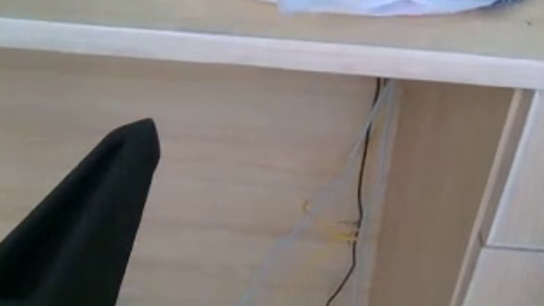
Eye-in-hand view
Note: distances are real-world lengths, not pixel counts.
> Distance between pixel (x=124, y=6) and pixel (x=216, y=221) please
73.1 cm.
> So how far away from us is pixel (x=334, y=209) in this picture?
98.6 cm.
> Looking at this photo, what's the depth of pixel (x=124, y=6)?
36.7 cm.
> Where along the depth axis is pixel (x=256, y=206), counting from the camera?
102.3 cm.
> In this picture, how far from the camera is pixel (x=211, y=99)?
89.7 cm.
> How far does pixel (x=254, y=270) lie from the point of view of this shot?
113.2 cm.
> Find the distance between pixel (x=282, y=296) and the camera.
115.4 cm.
